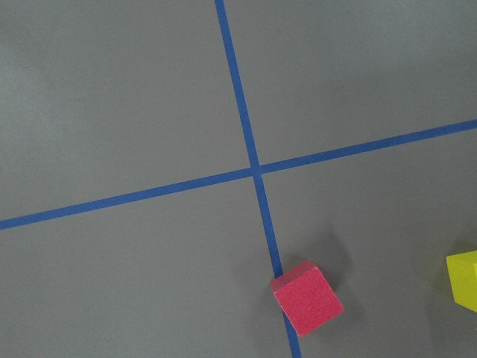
> I need the width of the red block. (Unit: cm) Digits only.
5.1
> what is distance of the red block to the camera
(Unit: cm) Digits only.
34.2
